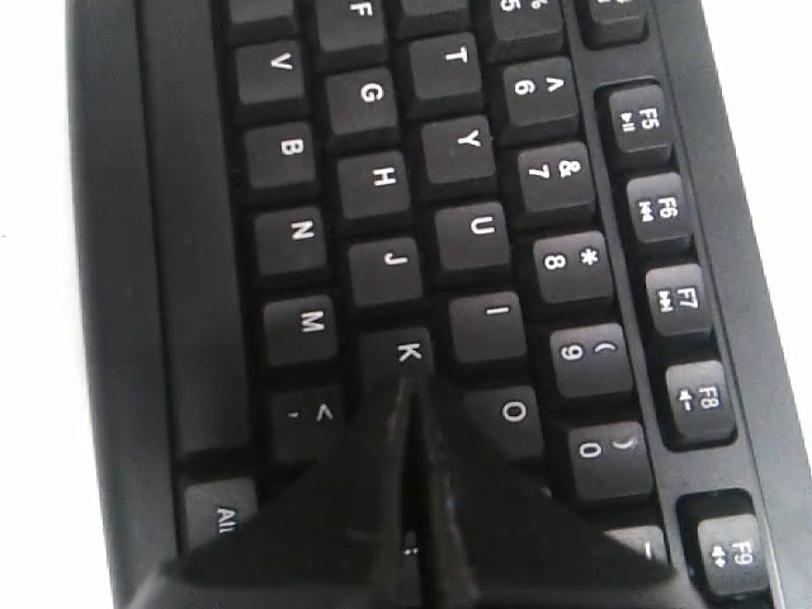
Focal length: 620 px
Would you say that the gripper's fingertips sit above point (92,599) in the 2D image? Yes
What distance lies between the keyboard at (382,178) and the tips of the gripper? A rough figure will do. Approximately 2 in
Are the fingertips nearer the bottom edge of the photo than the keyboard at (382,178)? Yes
